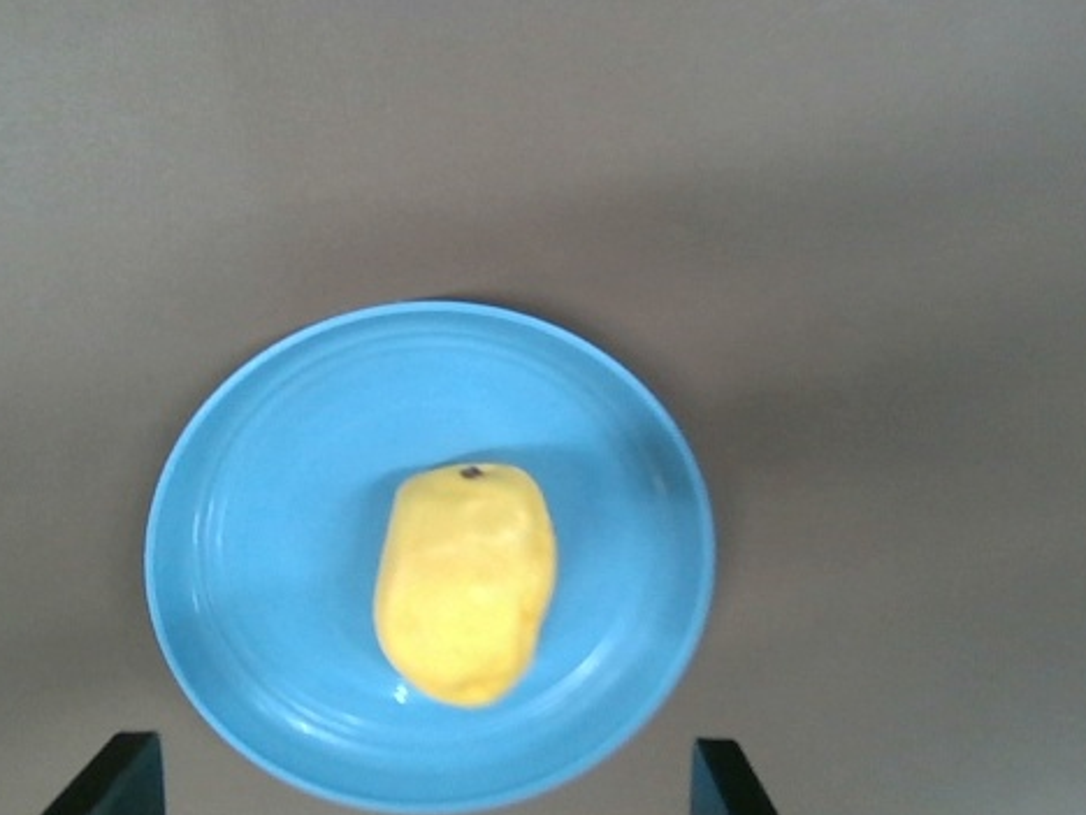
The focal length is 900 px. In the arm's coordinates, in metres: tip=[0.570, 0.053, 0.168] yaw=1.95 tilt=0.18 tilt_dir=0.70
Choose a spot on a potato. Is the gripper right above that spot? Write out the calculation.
Potato: pixel (469, 583)
Going straight down, the gripper lands at: (434, 503)
Offset right in the picture ~ 0.011 m
Offset up in the picture ~ -0.025 m
Picture right, in the arm's axes = (cos(yaw), sin(yaw)) = (cos(1.95), sin(1.95)) = (-0.370, 0.929)
Picture up, in the arm's axes = (-sin(yaw), cos(yaw)) = (-0.929, -0.370)
Move = offset right * picture right + offset up * picture up = 0.011 * (-0.370, 0.929) + (-0.025) * (-0.929, -0.370) = (0.019, 0.019) m
New position = tip + move = (0.570, 0.053) + (0.019, 0.019) = (0.589, 0.072) m
Length of the move = sqrt(0.019**2 + 0.019**2) = 0.027 m
Lined up (within 0.02 m)? 0.027 >= 0.02, so no
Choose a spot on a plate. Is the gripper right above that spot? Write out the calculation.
Plate: pixel (247, 544)
Going straight down, the gripper lands at: (434, 503)
Offset right in the picture ~ -0.067 m
Offset up in the picture ~ -0.026 m
Picture right, in the arm's axes = (cos(yaw), sin(yaw)) = (cos(1.95), sin(1.95)) = (-0.370, 0.929)
Picture up, in the arm's axes = (-sin(yaw), cos(yaw)) = (-0.929, -0.370)
Move = offset right * picture right + offset up * picture up = -0.067 * (-0.370, 0.929) + (-0.026) * (-0.929, -0.370) = (0.049, -0.053) m
New position = tip + move = (0.570, 0.053) + (0.049, -0.053) = (0.619, 0.000) m
Length of the move = sqrt(0.049**2 + (-0.053)**2) = 0.072 m
Lined up (within 0.02 m)? 0.072 >= 0.02, so no
